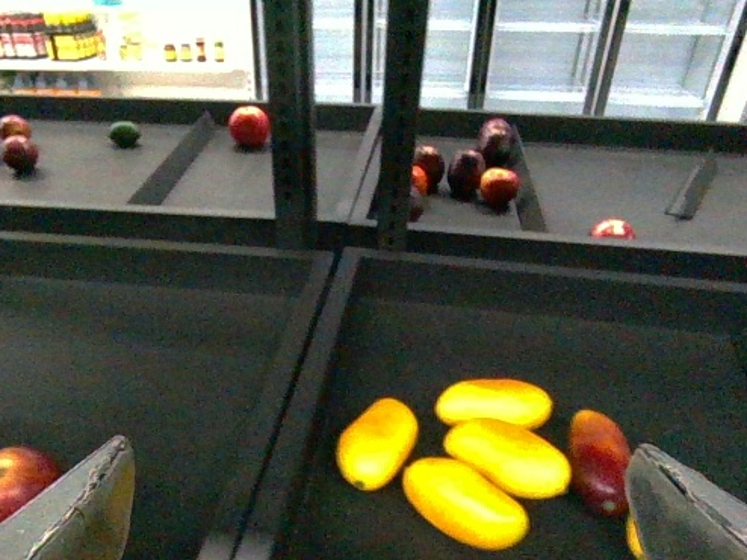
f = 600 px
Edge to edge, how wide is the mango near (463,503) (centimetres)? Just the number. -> 6.0
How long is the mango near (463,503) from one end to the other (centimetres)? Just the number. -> 10.9
